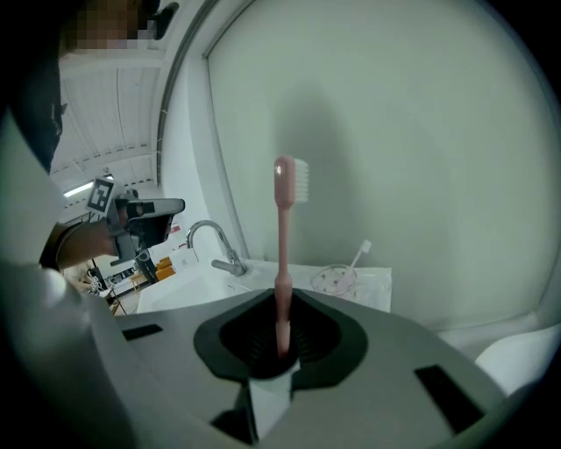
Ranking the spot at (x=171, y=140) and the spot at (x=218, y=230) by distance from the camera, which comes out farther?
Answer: the spot at (x=171, y=140)
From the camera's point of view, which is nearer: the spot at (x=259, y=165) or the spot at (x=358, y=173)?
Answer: the spot at (x=358, y=173)
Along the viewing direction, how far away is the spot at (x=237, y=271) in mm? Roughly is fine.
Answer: approx. 499 mm
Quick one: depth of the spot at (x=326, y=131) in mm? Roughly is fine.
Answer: approx. 337 mm
